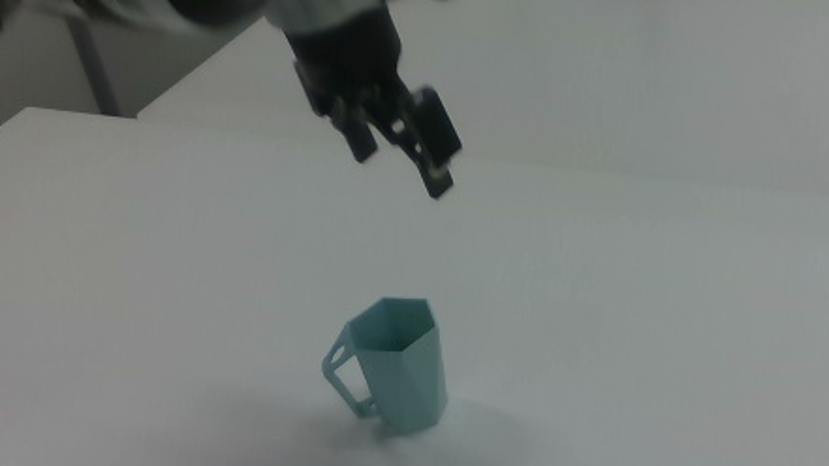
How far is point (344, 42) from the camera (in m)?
0.777
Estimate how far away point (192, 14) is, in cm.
65.3
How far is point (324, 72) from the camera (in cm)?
79.6
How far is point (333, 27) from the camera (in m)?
0.790
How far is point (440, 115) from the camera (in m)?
0.812
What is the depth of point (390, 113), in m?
0.827
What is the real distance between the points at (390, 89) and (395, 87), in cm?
0.4
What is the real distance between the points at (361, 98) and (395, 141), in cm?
4.0
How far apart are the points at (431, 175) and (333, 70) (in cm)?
11.5
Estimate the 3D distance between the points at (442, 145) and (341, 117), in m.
0.100
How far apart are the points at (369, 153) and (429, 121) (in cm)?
13.6
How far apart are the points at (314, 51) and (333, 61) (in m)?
0.014
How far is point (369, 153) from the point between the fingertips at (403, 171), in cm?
4.3
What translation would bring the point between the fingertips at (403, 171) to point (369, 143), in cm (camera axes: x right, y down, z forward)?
-2.9, -2.4, 2.3
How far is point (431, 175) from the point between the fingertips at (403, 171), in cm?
5.6
